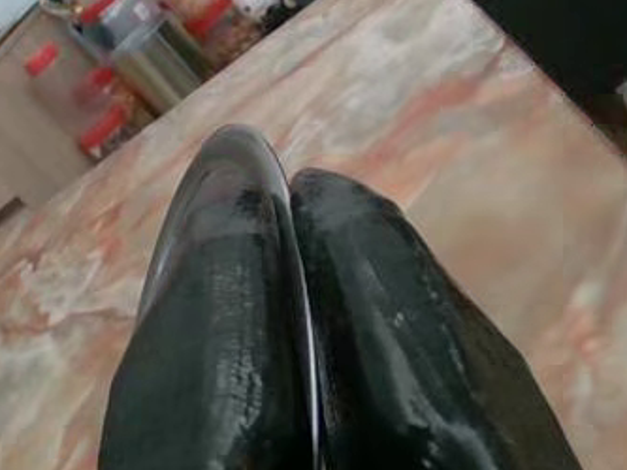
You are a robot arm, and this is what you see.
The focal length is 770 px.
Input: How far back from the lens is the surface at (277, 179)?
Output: Roughly 9.8 centimetres
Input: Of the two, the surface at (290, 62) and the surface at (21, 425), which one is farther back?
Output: The surface at (290, 62)
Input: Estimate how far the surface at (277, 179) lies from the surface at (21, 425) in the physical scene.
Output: Roughly 51.2 centimetres
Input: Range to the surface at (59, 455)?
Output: Roughly 47.9 centimetres
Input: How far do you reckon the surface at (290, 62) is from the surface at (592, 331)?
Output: Roughly 49.2 centimetres
